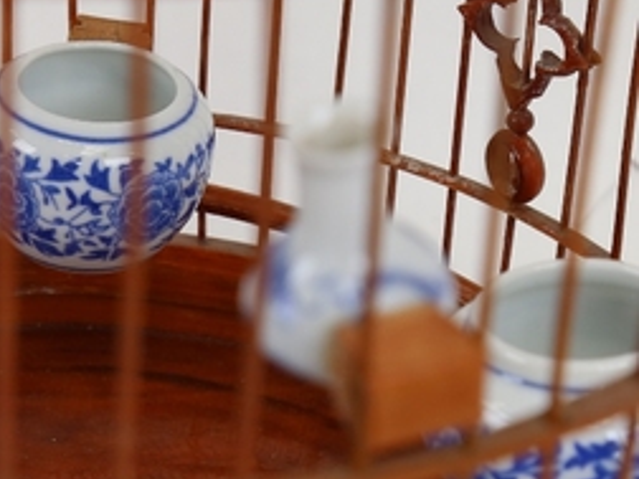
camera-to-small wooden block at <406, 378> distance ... 49.1 centimeters
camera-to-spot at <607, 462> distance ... 59.6 centimeters
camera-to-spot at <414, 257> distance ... 50.4 centimeters
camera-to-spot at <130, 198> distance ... 65.7 centimeters
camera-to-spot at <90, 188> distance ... 65.6 centimeters
